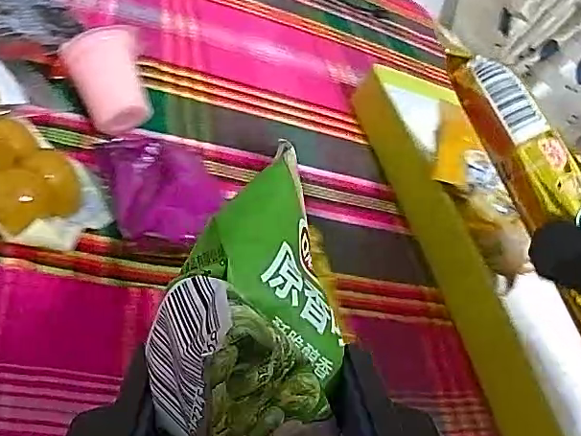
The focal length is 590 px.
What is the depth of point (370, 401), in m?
0.096
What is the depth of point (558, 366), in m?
0.293
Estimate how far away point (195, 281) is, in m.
0.102
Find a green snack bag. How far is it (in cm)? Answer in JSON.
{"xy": [242, 349], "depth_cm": 9.3}
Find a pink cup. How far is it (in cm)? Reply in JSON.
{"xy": [98, 59], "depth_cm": 26.2}
